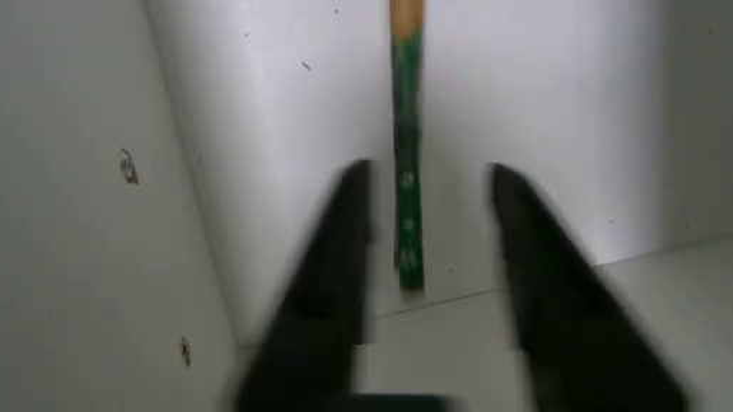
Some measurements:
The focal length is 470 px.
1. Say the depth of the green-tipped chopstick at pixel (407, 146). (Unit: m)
0.196
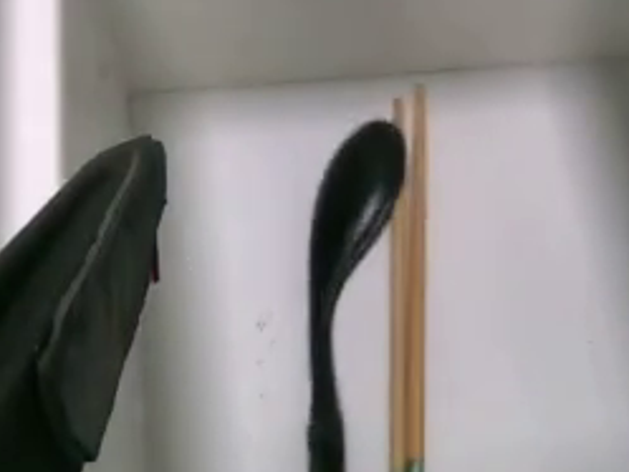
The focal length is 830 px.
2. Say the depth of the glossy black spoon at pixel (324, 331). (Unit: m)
0.325
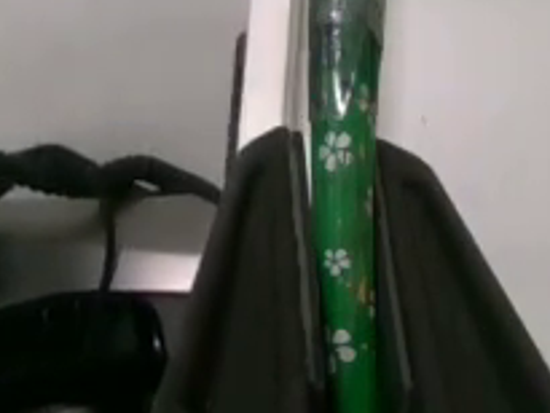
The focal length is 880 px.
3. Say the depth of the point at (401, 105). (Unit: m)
0.507
